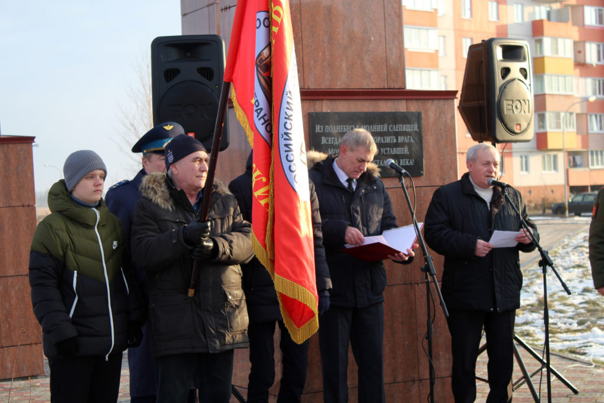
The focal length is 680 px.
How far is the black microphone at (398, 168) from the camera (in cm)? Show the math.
Edges: (385, 160), (409, 175)
Real size parallel to the image plane ≈ 19.6 cm
Size in the image = sqrt((409 - 385)^2 + (175 - 160)^2) = 28 px
Distance = focal length * real size / size in the image = 680 * 19.6 / 28 = 476.0 cm
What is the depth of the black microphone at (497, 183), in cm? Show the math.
Edges: (487, 180), (511, 186)
Real size parallel to the image plane ≈ 17.9 cm
Size in the image = sqrt((511 - 487)^2 + (186 - 180)^2) = 25 px
Distance = focal length * real size / size in the image = 680 * 17.9 / 25 = 486.9 cm
